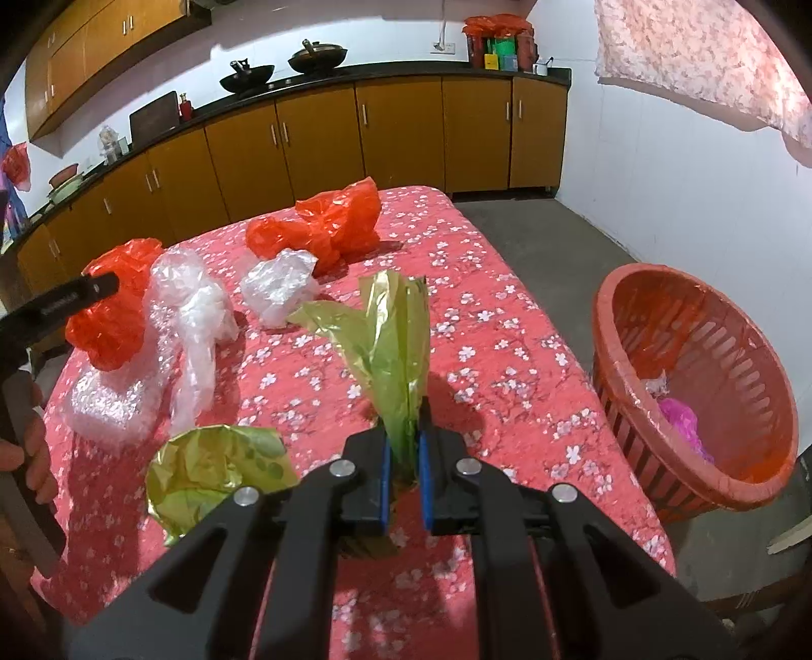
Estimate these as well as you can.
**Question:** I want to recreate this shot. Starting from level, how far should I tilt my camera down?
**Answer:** 44°

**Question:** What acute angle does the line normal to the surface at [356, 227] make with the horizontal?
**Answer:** 0°

